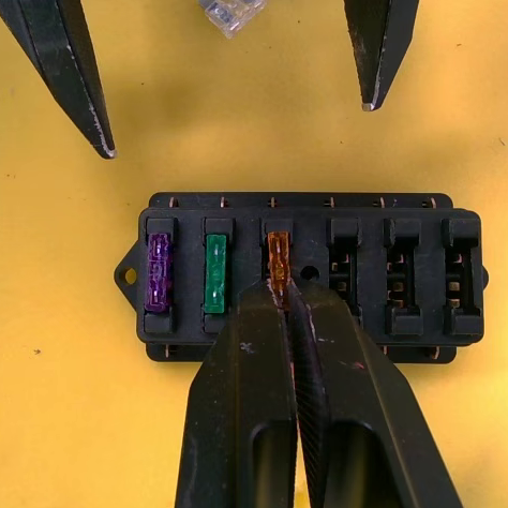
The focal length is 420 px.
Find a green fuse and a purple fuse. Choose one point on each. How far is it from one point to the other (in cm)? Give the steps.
Green fuse: pixel (215, 273), depth ≈ 10.2 cm
Purple fuse: pixel (159, 273), depth ≈ 10.1 cm
Gap in the image plane ≈ 1.4 cm
Depth gap = 10.2 - 10.1 = 0.1 cm
Straight-line distance = √(gap in the image plane² + depth gap²) = √(1.4² + 0.1²) = 1.4 cm
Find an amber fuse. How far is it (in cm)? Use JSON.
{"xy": [277, 249], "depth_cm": 10.4}
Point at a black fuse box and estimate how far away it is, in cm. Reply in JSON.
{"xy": [404, 322], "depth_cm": 10.0}
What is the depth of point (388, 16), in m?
0.098
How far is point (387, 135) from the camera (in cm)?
13.6
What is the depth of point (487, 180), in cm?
13.4
